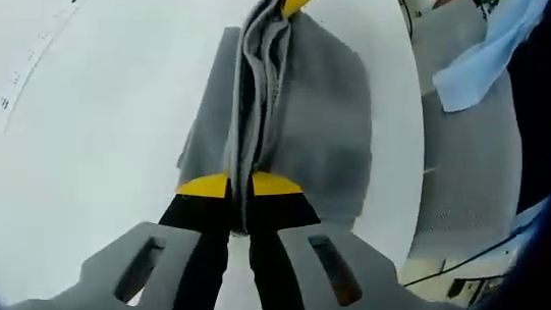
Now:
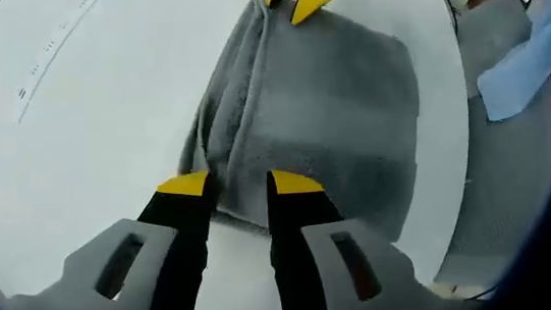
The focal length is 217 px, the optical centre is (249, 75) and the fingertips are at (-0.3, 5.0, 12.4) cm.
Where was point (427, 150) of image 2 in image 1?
[384, 143]
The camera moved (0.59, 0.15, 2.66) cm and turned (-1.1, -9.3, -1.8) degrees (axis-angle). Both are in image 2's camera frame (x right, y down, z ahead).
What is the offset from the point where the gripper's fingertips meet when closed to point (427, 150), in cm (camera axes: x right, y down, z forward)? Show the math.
Same point in image 1: (384, 143)
Lens distortion: too large to triangulate
Depth by eye ≈ 16.2 cm
Right of the camera ≈ 19.0 cm
Down from the camera ≈ 8.0 cm
Offset = (right, down, depth) - fingertips = (19.0, 8.0, 16.2) - (-0.3, 5.0, 12.4) = (19.3, 3.0, 3.8) cm
Would closing now pinch that exact spot? no
